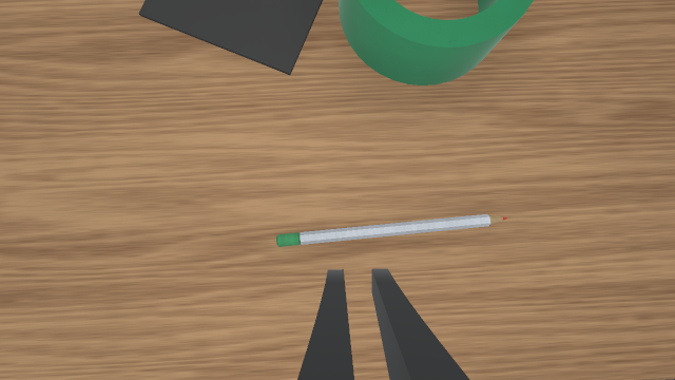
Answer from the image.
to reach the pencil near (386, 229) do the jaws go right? yes
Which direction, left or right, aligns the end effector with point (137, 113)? left
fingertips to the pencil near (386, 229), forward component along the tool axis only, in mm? ~57mm
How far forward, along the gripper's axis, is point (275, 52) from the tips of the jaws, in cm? ~9.1cm
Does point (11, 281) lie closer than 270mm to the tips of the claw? yes
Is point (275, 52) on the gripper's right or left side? left
